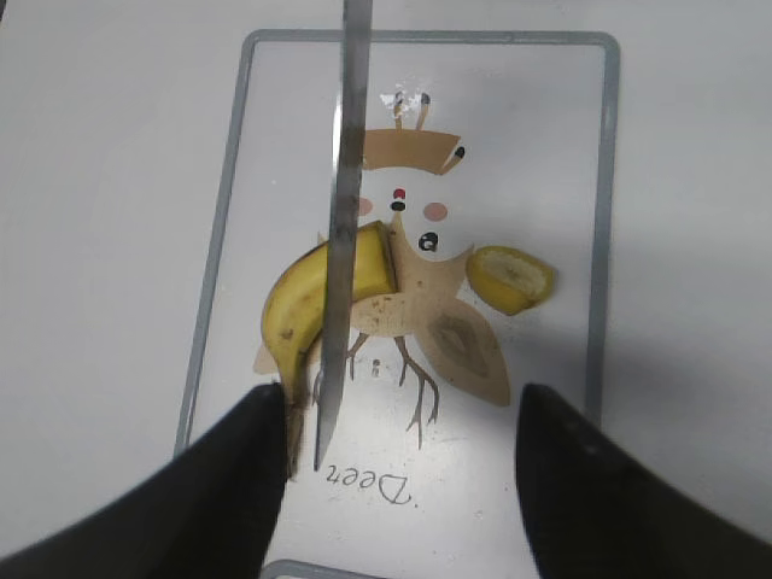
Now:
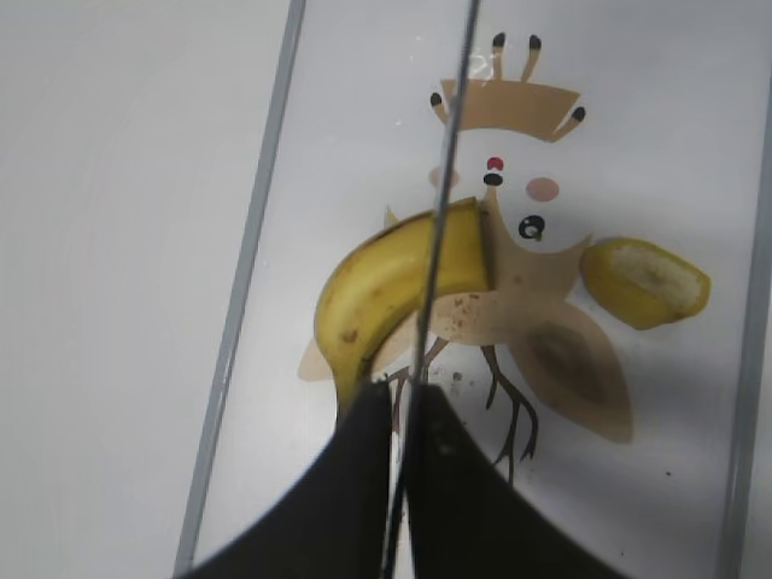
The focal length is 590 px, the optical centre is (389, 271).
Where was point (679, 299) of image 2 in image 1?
[531, 289]
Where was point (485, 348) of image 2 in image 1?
[397, 338]
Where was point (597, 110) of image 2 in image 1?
[475, 148]
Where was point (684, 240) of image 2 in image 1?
[543, 245]
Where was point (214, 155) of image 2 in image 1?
[181, 198]
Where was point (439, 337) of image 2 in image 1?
[361, 332]
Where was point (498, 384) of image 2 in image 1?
[408, 366]
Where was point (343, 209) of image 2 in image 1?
[283, 236]
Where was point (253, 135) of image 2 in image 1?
[212, 181]
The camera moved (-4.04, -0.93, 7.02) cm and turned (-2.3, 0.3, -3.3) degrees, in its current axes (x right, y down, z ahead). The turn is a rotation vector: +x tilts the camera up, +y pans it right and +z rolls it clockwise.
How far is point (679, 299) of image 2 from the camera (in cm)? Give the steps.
Match in image 1: (531, 289)
Lens distortion: small
Corrected for the turn = (531, 289) rotated by (2.3, -0.3, 3.3) degrees = (527, 273)
Disparity in x = 527 - 679 = -152 px
Pixels from centre = 527 - 389 = 138 px
Depth = (focal length * move right - pixels from centre * move ahead) / disparity = (590 * (-4.04) - 138 * 7.02) / (-152) = (-2383.6 - 968.76) / (-152) = -3352.36 / (-152) = 22.1 cm
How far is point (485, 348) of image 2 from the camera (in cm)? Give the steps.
Match in image 1: (397, 338)
Lens distortion: small
Corrected for the turn = (397, 338) rotated by (2.3, -0.3, 3.3) degrees = (391, 314)
Disparity in x = 391 - 485 = -94 px
Pixels from centre = 391 - 389 = 2 px
Depth = (focal length * move right - pixels from centre * move ahead) / disparity = (590 * (-4.04) - 2 * 7.02) / (-94) = (-2383.6 - 14.04) / (-94) = -2397.64 / (-94) = 25.5 cm
